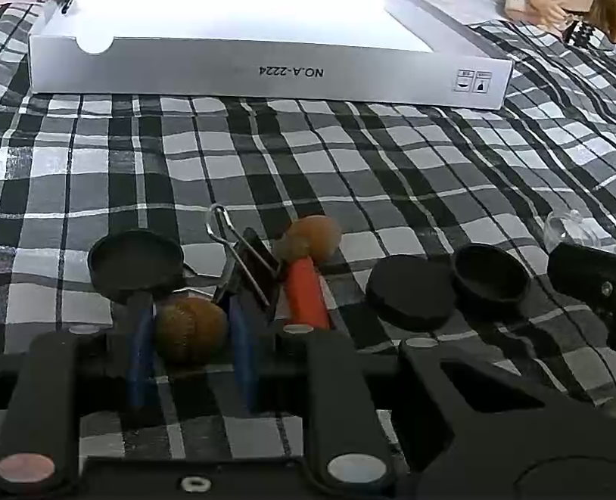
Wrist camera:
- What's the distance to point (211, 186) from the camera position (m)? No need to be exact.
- 0.24 m.
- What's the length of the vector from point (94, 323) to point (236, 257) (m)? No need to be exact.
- 0.05 m.
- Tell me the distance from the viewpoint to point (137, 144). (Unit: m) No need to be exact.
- 0.26 m.
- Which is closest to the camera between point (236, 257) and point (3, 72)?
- Point (236, 257).
